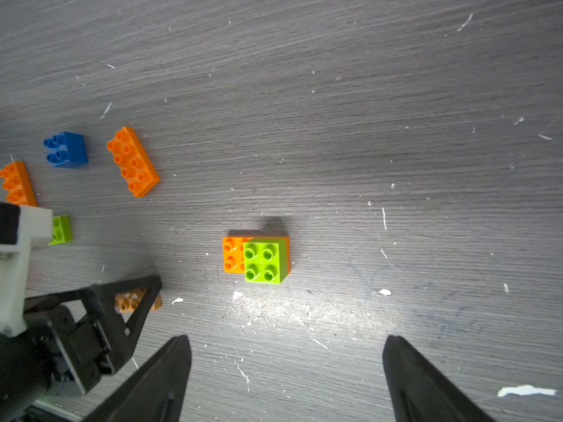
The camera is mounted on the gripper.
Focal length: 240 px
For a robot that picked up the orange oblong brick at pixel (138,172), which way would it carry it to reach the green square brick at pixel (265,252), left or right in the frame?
right
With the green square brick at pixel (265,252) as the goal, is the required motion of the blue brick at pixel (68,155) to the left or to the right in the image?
right
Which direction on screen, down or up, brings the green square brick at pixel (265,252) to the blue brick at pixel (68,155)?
up
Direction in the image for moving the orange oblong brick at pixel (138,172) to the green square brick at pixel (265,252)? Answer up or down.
down
